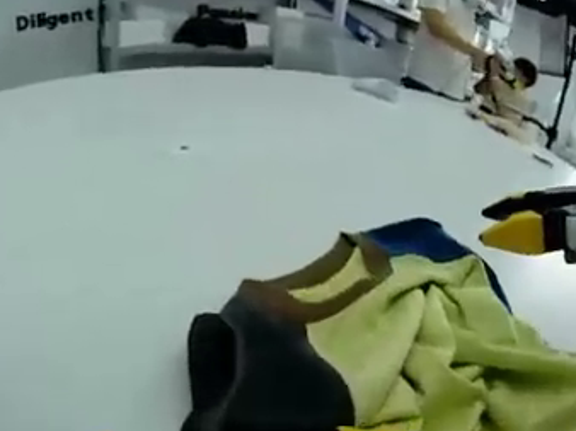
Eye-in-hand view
(1) I need to know which of pixel x=355, y=91 and the crumpled sweater @ x=391, y=380 is farther from the camera.
[A] the crumpled sweater @ x=391, y=380
[B] pixel x=355, y=91
Solution: [B] pixel x=355, y=91
(2) Please identify which of the white worktop @ x=41, y=259 and pixel x=391, y=123 is nearest the camera.
[A] pixel x=391, y=123
[B] the white worktop @ x=41, y=259
Solution: [B] the white worktop @ x=41, y=259
(3) Pixel x=60, y=103 is how far from the camera?
[A] 35.7in
[B] 22.1in
[C] 13.7in
Solution: [B] 22.1in
